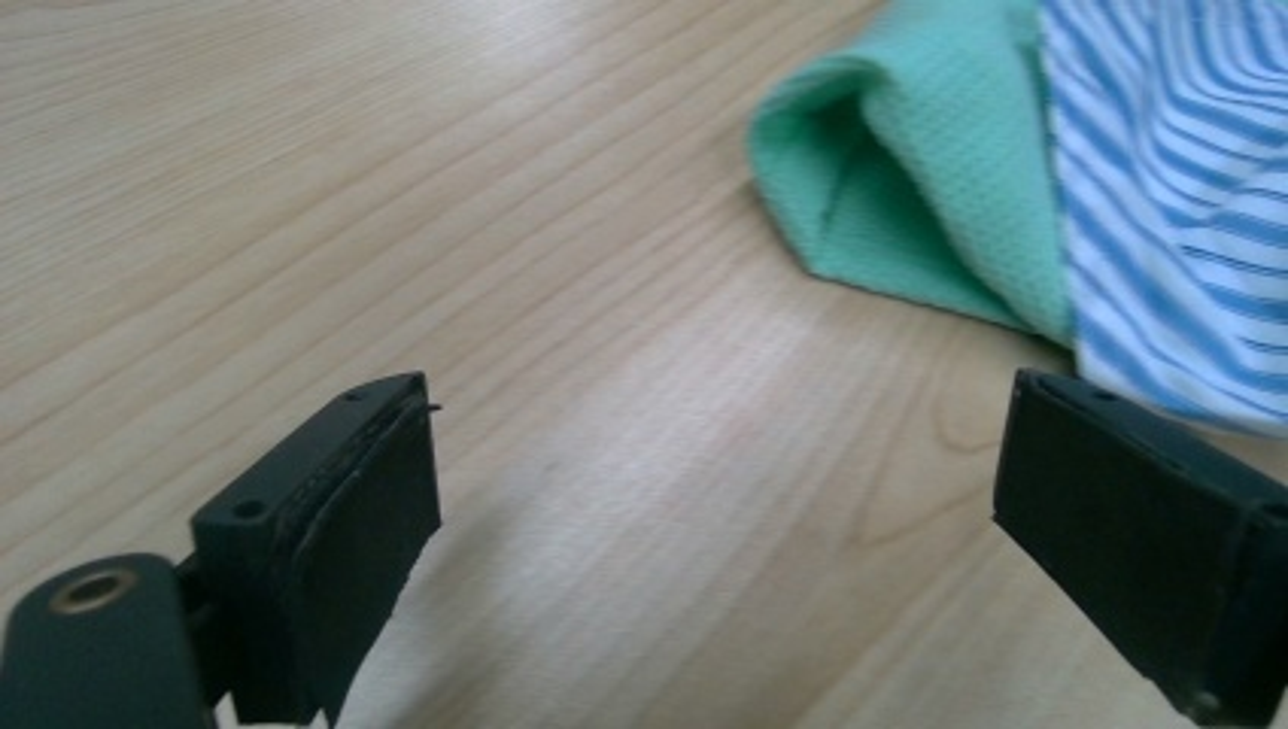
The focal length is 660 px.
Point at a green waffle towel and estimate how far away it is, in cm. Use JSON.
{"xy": [897, 144], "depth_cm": 13.5}
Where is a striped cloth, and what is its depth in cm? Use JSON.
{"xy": [1164, 68], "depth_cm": 17.3}
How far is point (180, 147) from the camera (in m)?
0.152
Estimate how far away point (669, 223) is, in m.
0.150
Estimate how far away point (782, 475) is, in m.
0.125
